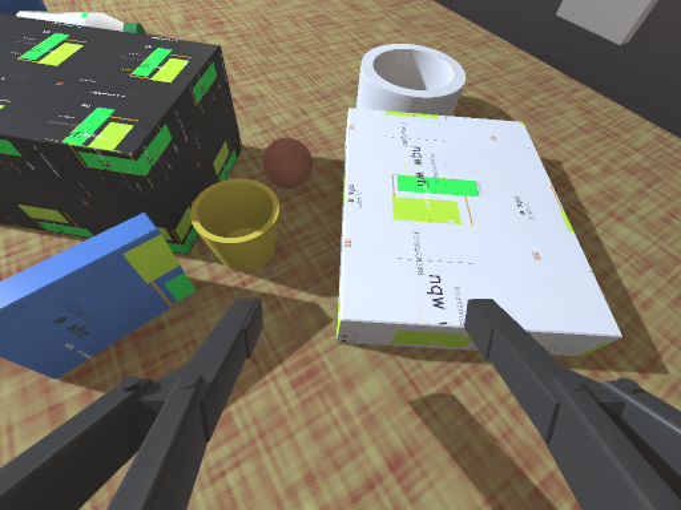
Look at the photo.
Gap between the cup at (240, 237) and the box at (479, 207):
0.042 meters
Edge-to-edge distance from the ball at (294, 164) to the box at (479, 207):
0.026 meters
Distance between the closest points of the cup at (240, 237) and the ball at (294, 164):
0.031 meters
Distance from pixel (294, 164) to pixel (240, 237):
0.068 meters
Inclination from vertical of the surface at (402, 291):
90°
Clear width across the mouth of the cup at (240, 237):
0.046 meters
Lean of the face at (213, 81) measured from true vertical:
0°
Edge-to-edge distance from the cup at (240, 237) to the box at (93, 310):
0.018 meters
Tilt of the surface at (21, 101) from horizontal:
0°
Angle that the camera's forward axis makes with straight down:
35°
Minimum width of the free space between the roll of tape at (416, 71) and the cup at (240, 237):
0.148 meters
